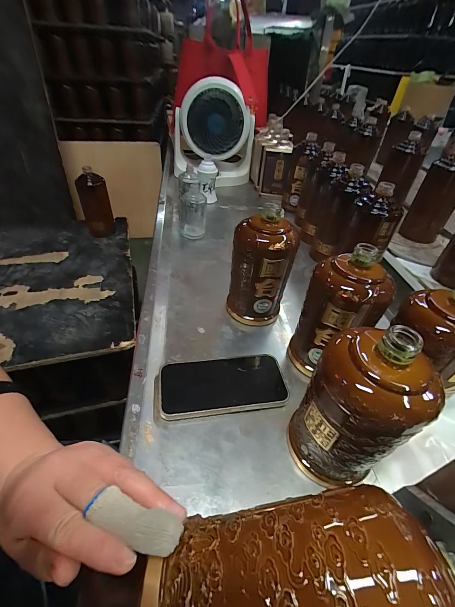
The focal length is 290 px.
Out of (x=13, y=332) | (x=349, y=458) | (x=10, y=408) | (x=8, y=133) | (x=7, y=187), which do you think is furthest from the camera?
(x=7, y=187)

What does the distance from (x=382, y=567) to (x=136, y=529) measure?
128 millimetres

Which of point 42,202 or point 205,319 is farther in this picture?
point 42,202

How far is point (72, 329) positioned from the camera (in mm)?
600

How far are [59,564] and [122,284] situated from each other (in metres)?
0.616

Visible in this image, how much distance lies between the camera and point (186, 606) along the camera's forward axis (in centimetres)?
14.3

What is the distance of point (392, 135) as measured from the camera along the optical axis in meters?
1.097

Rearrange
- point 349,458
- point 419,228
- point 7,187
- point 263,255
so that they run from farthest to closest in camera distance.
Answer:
point 7,187
point 419,228
point 263,255
point 349,458

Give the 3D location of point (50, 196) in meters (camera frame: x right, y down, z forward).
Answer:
(-0.935, -0.565, 1.517)

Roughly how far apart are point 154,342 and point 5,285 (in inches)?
20.39

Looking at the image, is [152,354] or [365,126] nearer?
[152,354]

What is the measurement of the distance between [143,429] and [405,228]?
2.365 feet

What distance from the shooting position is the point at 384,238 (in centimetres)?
47.3

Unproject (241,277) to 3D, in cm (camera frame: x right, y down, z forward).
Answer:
(2.0, -3.8, 41.8)

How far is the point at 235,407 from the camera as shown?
13.43 inches

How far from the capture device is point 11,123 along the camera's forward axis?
1.256 m

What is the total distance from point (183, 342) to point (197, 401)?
0.109 m

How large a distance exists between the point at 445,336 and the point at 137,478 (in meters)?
0.297

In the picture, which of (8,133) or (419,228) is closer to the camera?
(419,228)

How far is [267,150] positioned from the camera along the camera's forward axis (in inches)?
31.72

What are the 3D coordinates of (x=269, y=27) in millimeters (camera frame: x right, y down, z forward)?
(174, -1144, 1191)

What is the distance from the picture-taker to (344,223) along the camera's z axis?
1.778 ft

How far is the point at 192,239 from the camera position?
656mm
